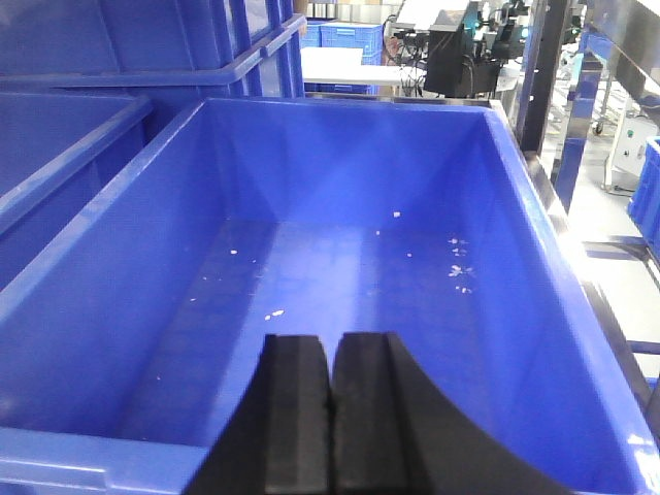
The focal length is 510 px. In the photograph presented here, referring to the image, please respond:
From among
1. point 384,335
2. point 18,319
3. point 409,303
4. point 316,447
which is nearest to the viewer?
point 316,447

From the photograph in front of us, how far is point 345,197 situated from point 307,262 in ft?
0.35

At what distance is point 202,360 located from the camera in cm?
48.4

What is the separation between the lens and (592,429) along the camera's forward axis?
257 millimetres

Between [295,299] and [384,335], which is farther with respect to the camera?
[295,299]

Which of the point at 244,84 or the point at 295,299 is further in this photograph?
the point at 244,84

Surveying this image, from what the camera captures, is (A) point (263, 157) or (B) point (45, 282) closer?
(B) point (45, 282)

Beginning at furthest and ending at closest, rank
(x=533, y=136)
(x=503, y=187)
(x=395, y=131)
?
(x=533, y=136) > (x=395, y=131) > (x=503, y=187)

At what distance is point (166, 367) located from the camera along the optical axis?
0.48 metres

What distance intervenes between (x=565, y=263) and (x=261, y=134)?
40.7 cm

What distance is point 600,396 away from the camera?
0.828ft

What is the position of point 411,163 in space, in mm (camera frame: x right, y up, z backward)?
(102, 83, -632)

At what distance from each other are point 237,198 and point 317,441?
614 millimetres

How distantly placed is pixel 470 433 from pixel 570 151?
97.1 centimetres

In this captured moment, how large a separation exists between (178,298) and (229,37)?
0.976ft

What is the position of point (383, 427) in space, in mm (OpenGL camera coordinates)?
(9, -32, -85)

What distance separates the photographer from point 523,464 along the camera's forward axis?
0.07 m

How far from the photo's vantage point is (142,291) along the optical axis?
463 millimetres

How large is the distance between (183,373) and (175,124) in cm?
26.5

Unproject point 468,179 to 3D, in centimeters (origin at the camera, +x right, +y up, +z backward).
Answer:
(16.6, 6.1, -61.4)

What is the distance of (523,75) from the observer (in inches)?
32.37

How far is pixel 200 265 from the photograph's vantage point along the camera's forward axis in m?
0.60

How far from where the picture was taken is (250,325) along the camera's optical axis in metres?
0.53
